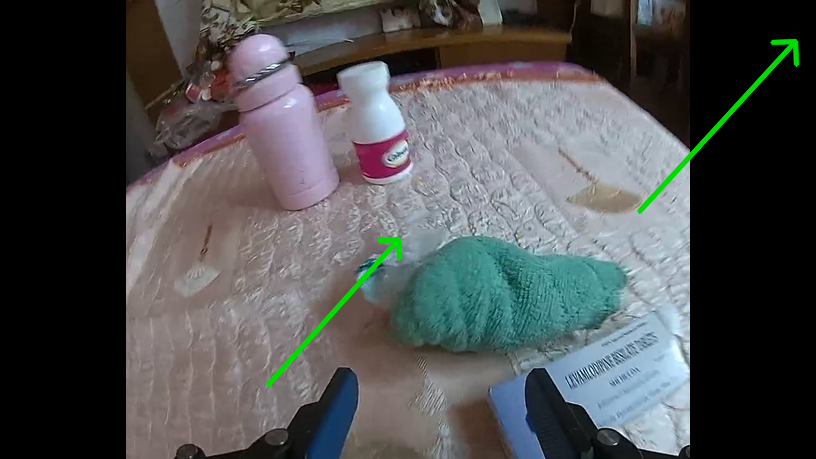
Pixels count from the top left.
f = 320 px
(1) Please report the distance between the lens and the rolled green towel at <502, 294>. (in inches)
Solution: 5.6 inches
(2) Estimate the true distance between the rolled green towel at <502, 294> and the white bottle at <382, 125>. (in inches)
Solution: 7.1 inches
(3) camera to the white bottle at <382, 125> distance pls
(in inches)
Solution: 10.3 inches
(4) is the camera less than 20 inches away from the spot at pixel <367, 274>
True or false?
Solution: true
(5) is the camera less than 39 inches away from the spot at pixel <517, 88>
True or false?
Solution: true
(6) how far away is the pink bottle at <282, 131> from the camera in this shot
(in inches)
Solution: 9.6 inches
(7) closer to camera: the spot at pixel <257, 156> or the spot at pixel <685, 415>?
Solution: the spot at pixel <685, 415>
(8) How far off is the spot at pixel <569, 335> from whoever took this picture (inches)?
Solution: 6.3 inches
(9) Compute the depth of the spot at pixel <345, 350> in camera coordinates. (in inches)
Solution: 7.2 inches
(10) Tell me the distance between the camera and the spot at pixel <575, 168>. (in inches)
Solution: 10.7 inches
